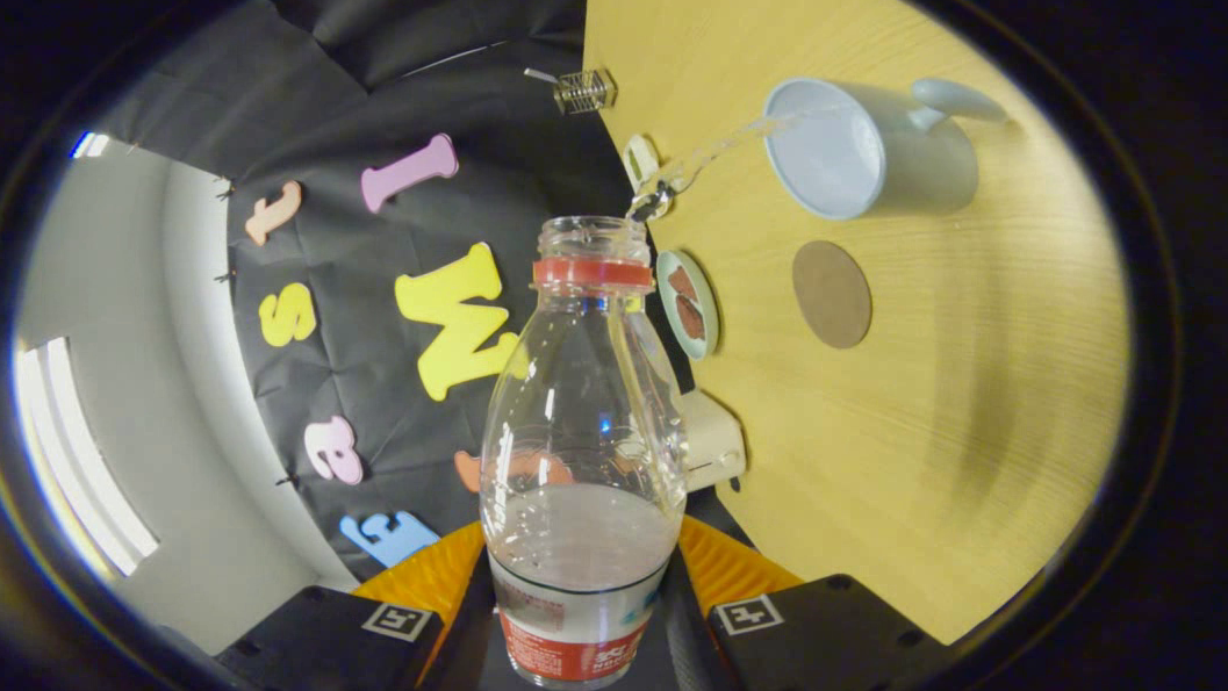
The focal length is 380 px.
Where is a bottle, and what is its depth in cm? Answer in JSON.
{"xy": [586, 437], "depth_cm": 8.7}
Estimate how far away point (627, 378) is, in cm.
9.1
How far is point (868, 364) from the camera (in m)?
0.221
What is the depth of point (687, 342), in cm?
62.0
